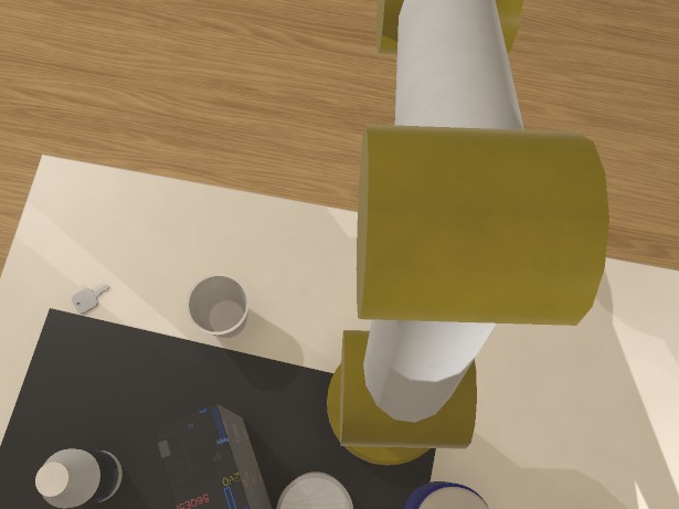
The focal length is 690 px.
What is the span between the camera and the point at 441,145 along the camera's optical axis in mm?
330

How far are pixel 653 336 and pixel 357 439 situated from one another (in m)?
0.435

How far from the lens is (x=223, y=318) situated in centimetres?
81.0

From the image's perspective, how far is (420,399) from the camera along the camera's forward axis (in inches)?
20.21

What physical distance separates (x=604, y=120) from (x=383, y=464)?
1475mm

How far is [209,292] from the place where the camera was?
77.8 cm

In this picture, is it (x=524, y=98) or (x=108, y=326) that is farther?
(x=524, y=98)

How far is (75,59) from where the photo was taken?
1.912 meters

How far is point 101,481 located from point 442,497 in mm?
338

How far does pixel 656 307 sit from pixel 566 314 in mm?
566

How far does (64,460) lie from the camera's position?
2.148ft

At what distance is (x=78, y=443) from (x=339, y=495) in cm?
31.2

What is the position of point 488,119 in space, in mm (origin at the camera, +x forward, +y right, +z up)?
(371, 80, 73)

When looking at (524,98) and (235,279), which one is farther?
(524,98)

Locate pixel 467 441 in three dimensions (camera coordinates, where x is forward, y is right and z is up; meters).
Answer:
(0.586, 0.109, -0.159)

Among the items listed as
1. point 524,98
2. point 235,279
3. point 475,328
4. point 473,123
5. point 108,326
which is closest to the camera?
point 473,123

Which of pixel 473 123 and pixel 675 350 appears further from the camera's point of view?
pixel 675 350

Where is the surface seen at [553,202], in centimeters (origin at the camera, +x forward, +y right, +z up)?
(31.5, 9.8, 2.4)

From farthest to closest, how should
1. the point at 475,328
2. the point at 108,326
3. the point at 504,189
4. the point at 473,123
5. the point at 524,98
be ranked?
the point at 524,98, the point at 108,326, the point at 475,328, the point at 473,123, the point at 504,189

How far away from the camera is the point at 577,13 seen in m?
2.001

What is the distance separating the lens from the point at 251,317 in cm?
81.6

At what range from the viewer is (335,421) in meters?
0.748

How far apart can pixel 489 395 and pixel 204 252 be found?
0.379 m
